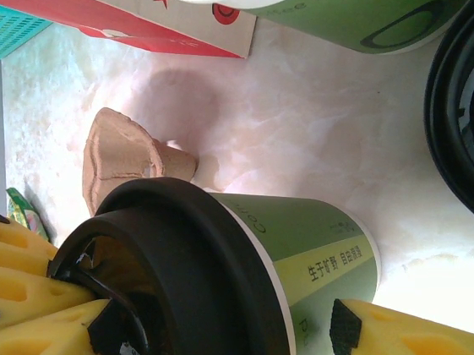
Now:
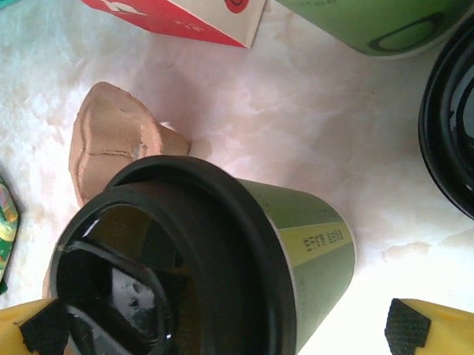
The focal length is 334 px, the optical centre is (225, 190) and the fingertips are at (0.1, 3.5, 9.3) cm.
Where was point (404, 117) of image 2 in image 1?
[414, 116]
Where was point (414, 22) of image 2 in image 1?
[406, 15]
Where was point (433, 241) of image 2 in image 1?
[459, 252]
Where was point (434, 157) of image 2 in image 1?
[444, 161]
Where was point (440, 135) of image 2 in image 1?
[449, 137]
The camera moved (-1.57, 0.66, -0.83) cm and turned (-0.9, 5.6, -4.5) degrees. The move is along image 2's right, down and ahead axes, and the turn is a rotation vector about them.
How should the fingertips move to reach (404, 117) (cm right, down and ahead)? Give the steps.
Same point in image 1: (414, 116)
Lens distortion: small
With the camera's turn undone = (414, 116) rotated by (0.9, -5.6, 4.5) degrees = (379, 127)
Parallax in x = 379 - 404 = -25 px
Pixels from centre = 379 - 225 = 154 px
Depth = (focal length × move right - pixels from centre × move ahead) / parallax = (334 × (-1.57) - 154 × (-0.83)) / (-25) = (-524.38 - (-127.82)) / (-25) = -396.56 / (-25) = 15.9 cm
Right of the camera = (x - centre x) × depth / focal length = (404 - 225) × 15.9 / 334 = 8.5 cm
Down from the camera = (y - centre y) × depth / focal length = (117 - 190) × 15.9 / 334 = -3.5 cm
Offset = (right, down, depth) - fingertips = (8.5, -3.5, 15.9) - (0.1, 3.5, 9.3) = (8.4, -7.0, 6.6) cm
Between the fingers? no
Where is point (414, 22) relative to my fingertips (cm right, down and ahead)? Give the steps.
Same point in image 1: (406, 15)
Lens distortion: small
With the camera's turn undone = (406, 15) rotated by (0.9, -5.6, 4.5) degrees = (380, 30)
Parallax in x = 380 - 414 = -34 px
Pixels from centre = 380 - 225 = 155 px
Depth = (focal length × move right - pixels from centre × move ahead) / parallax = (334 × (-1.57) - 155 × (-0.83)) / (-34) = (-524.38 - (-128.65)) / (-34) = -395.73 / (-34) = 11.6 cm
Right of the camera ≈ 6.7 cm
Down from the camera ≈ -5.9 cm
Offset = (right, down, depth) - fingertips = (6.7, -5.9, 11.6) - (0.1, 3.5, 9.3) = (6.6, -9.4, 2.3) cm
Between the fingers? no
